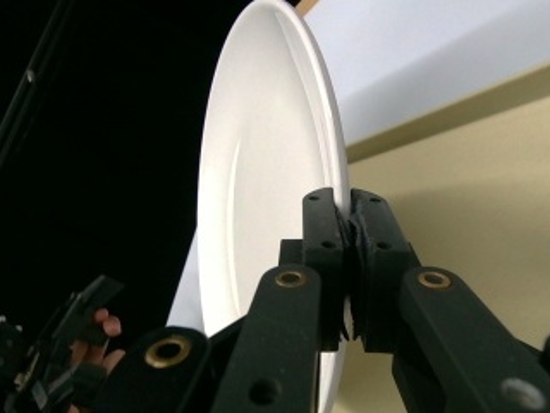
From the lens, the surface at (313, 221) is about 8.7 centimeters away.
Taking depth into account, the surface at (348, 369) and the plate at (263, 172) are 12.3 centimeters apart.
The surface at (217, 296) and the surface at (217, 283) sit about 0.9 centimeters from each other.
